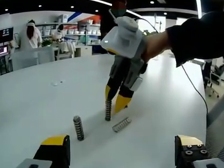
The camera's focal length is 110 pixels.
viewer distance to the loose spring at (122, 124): 10.2 inches.
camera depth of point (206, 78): 93.1 inches.
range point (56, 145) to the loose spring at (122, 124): 7.8 inches.
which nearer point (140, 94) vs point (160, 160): Point (160, 160).
